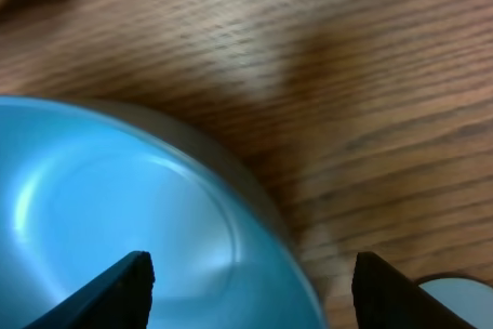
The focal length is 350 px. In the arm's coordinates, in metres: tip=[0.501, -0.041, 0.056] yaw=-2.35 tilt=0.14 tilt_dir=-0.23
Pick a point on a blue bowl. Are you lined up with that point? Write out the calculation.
Blue bowl: pixel (53, 184)
Where the gripper would land: (256, 187)
Gap right in the picture ≈ -0.091 m
Gap up in the picture ≈ -0.003 m
Picture right, in the arm's axes = (cos(yaw), sin(yaw)) = (cos(-2.35), sin(-2.35)) = (-0.703, -0.711)
Picture up, in the arm's axes = (-sin(yaw), cos(yaw)) = (0.711, -0.703)
Move = gap right * picture right + gap up * picture up = -0.091 * (-0.703, -0.711) + (-0.003) * (0.711, -0.703) = (0.062, 0.067) m
Target = tip + move = (0.501, -0.041) + (0.062, 0.067) = (0.563, 0.026) m
Length of the move = sqrt(0.062^2 + 0.067^2) = 0.091 m
Lined up (within 0.02 m)? 0.091 >= 0.02, so no
